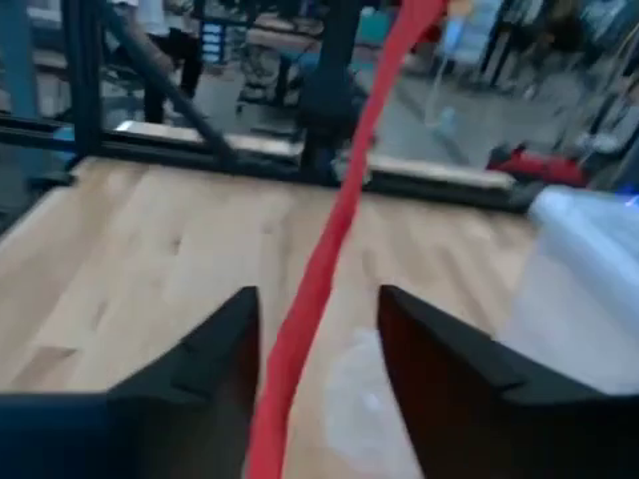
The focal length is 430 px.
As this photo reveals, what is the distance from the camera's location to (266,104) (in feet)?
11.574

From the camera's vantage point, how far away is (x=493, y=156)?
2602 mm

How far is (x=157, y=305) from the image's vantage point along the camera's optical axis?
0.397 m

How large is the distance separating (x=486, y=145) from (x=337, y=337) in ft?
12.480

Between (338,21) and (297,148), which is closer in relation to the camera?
(338,21)

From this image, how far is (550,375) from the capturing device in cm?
6.7

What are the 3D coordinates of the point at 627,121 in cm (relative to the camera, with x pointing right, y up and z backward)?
(240.2, 92.4, -360.6)

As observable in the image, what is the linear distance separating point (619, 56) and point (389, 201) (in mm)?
3934

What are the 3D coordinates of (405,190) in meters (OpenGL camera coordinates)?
(0.137, 0.079, -0.717)

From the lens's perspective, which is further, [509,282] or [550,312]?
[509,282]

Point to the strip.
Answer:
(317, 300)

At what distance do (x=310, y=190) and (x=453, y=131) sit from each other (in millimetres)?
3658

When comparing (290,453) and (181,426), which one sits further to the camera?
(290,453)

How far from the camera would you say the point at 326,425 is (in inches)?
12.92

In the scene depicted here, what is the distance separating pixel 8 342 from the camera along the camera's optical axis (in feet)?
1.060

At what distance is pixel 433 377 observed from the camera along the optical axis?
0.079m

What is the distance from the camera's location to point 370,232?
60.3cm

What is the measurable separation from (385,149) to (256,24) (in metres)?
1.536
